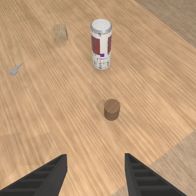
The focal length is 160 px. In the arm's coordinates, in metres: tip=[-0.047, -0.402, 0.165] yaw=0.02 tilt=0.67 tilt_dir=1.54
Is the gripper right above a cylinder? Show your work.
Cylinder: at (111, 109)
Where the gripper would land if lowered straight down: (100, 181)
Offset right in the picture ≈ 0.026 m
Offset up in the picture ≈ 0.146 m
Picture right, in the arm's axes = (cos(yaw), sin(yaw)) = (cos(0.02), sin(0.02)) = (1.000, 0.020)
Picture up, in the arm's axes = (-sin(yaw), cos(yaw)) = (-0.020, 1.000)
Move = offset right * picture right + offset up * picture up = 0.026 * (1.000, 0.020) + 0.146 * (-0.020, 1.000) = (0.023, 0.147) m
Goal = tip + move = (-0.047, -0.402) + (0.023, 0.147) = (-0.024, -0.255) m
Length of the move = sqrt(0.023^2 + 0.147^2) = 0.149 m
Lined up (within 0.02 m)? 0.149 >= 0.02, so no
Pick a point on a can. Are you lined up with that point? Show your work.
Can: at (101, 43)
Where the gripper would land if lowered straight down: (100, 181)
Offset right in the picture ≈ 0.000 m
Offset up in the picture ≈ 0.302 m
Picture right, in the arm's axes = (cos(yaw), sin(yaw)) = (cos(0.02), sin(0.02)) = (1.000, 0.020)
Picture up, in the arm's axes = (-sin(yaw), cos(yaw)) = (-0.020, 1.000)
Move = offset right * picture right + offset up * picture up = 0.000 * (1.000, 0.020) + 0.302 * (-0.020, 1.000) = (-0.006, 0.302) m
Goal = tip + move = (-0.047, -0.402) + (-0.006, 0.302) = (-0.053, -0.100) m
Length of the move = sqrt((-0.006)^2 + 0.302^2) = 0.302 m
Lined up (within 0.02 m)? 0.302 >= 0.02, so no
